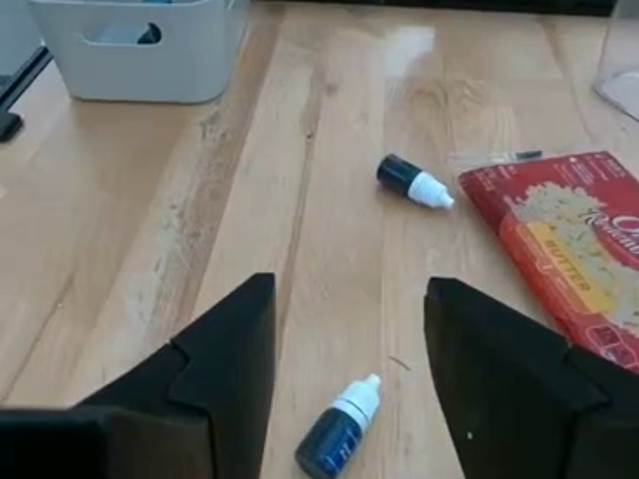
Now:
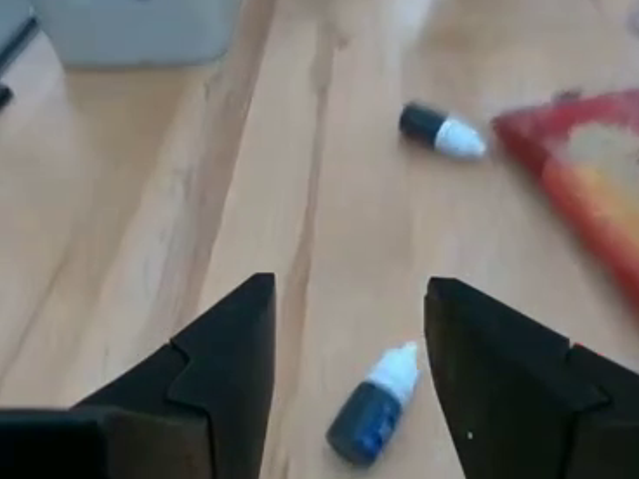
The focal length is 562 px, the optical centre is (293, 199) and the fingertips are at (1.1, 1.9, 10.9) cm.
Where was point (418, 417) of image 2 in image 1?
[376, 440]
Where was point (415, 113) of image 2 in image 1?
[392, 165]
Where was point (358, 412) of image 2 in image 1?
[324, 434]
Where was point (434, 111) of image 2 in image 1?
[410, 164]
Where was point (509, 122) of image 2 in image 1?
[476, 177]
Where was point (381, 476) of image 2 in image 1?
out of view
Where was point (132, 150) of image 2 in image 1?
[133, 182]
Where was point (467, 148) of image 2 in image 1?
[437, 200]
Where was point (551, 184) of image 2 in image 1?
[507, 238]
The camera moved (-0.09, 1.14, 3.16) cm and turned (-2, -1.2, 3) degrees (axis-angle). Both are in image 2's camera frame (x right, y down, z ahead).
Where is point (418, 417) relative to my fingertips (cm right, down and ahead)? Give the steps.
Same point in image 1: (376, 440)
Lens distortion: small
Corrected for the turn = (376, 440) rotated by (2, 1.2, -3) degrees = (399, 413)
Disparity in x = 399 - 418 = -19 px
Pixels from centre = 399 - 293 = 106 px
Depth = (focal length · move right - pixels from centre · move ahead) / disparity = (562 · (-0.09) - 106 · 3.16) / (-19) = (-50.58 - 334.96) / (-19) = -385.54 / (-19) = 20.3 cm
Right of the camera = (x - centre x) · depth / focal length = (418 - 293) · 20.3 / 562 = 4.5 cm
Down from the camera = (y - centre y) · depth / focal length = (417 - 199) · 20.3 / 562 = 7.9 cm
Offset = (right, down, depth) - fingertips = (4.5, 7.9, 20.3) - (1.1, 1.9, 10.9) = (3.4, 6.0, 9.4) cm
If I closed now, would that point be between the fingertips? no
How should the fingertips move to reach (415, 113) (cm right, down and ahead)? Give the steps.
Same point in image 1: (392, 165)
Lens distortion: small
Corrected for the turn = (392, 165) rotated by (2, 1.2, -3) degrees = (402, 140)
Disparity in y = 140 - 113 = 27 px
Pixels from centre = 140 - 199 = -59 px
Depth = (focal length · move down - pixels from centre · move ahead) / disparity = (562 · 1.14 - (-59) · 3.16) / 27 = (640.68 - (-186.44)) / 27 = 827.12 / 27 = 30.6 cm
Right of the camera = (x - centre x) · depth / focal length = (415 - 293) · 30.6 / 562 = 6.6 cm
Down from the camera = (y - centre y) · depth / focal length = (113 - 199) · 30.6 / 562 = -4.7 cm
Offset = (right, down, depth) - fingertips = (6.6, -4.7, 30.6) - (1.1, 1.9, 10.9) = (5.5, -6.6, 19.7) cm
If I closed now, would that point be between the fingertips? no
